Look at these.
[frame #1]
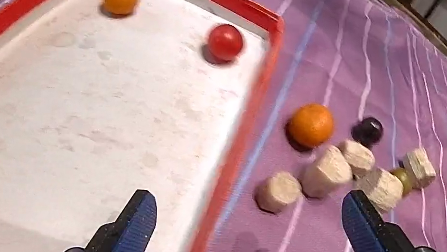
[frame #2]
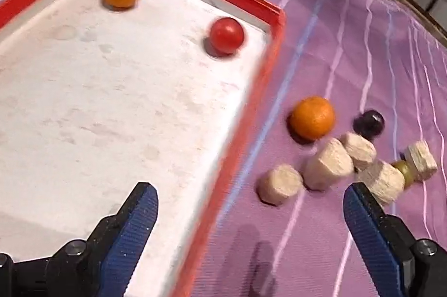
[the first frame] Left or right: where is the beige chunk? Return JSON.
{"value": "right"}
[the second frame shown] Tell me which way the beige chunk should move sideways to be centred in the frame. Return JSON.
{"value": "left"}
